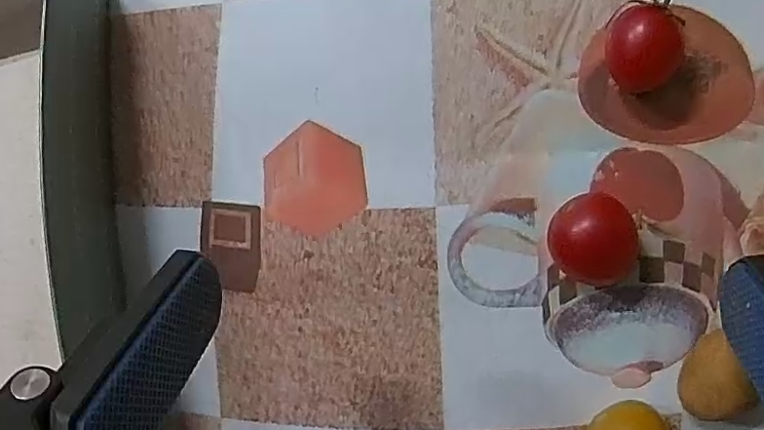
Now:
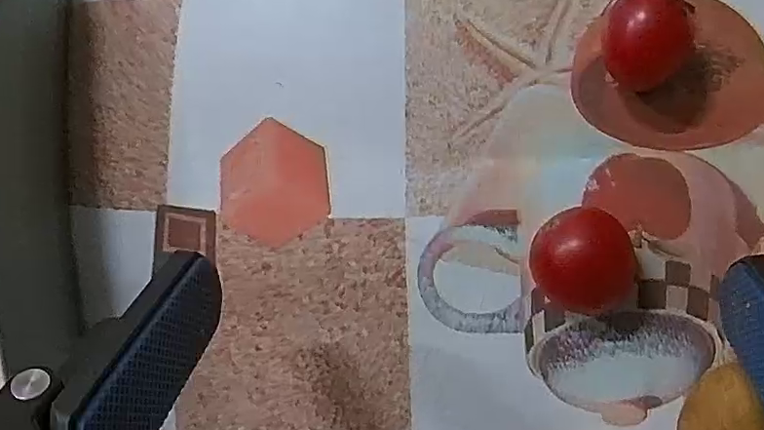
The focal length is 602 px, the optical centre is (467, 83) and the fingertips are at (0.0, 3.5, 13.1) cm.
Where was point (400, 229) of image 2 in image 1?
[430, 217]
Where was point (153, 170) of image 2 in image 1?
[198, 170]
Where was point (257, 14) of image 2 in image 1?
[294, 27]
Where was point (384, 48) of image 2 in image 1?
[411, 57]
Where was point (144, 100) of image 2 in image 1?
[187, 106]
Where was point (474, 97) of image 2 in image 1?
[494, 100]
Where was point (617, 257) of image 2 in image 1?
[622, 237]
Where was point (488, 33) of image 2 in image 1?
[505, 43]
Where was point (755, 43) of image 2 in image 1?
[738, 51]
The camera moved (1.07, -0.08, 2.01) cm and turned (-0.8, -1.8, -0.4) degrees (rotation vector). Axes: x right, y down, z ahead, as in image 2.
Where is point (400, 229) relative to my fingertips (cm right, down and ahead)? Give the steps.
Match in image 1: (430, 217)
Lens distortion: small
Corrected for the turn = (430, 217) rotated by (0.8, 1.8, 0.4) degrees = (448, 208)
Shift in x = 448 - 400 = 48 px
Pixels from centre = 448 - 467 = -19 px
Depth = (focal length * move right - pixels from centre * move ahead) / shift = (602 * 1.07 - (-19) * 2.01) / 48 = (644.14 - (-38.19)) / 48 = 682.33 / 48 = 14.2 cm
Right of the camera = (x - centre x) * depth / focal length = (400 - 467) * 14.2 / 602 = -1.6 cm
Down from the camera = (y - centre y) * depth / focal length = (229 - 83) * 14.2 / 602 = 3.4 cm
Offset = (right, down, depth) - fingertips = (-1.6, 3.4, 14.2) - (0.0, 3.5, 13.1) = (-1.6, -0.1, 1.1) cm
Between the fingers? maybe
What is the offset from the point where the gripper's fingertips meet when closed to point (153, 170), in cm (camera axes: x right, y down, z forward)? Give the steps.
Match in image 1: (198, 170)
Lens distortion: too large to triangulate
Depth ≈ 14.6 cm
Right of the camera ≈ -8.5 cm
Down from the camera ≈ 2.4 cm
Offset = (right, down, depth) - fingertips = (-8.5, 2.4, 14.6) - (0.0, 3.5, 13.1) = (-8.5, -1.1, 1.5) cm
Between the fingers? no
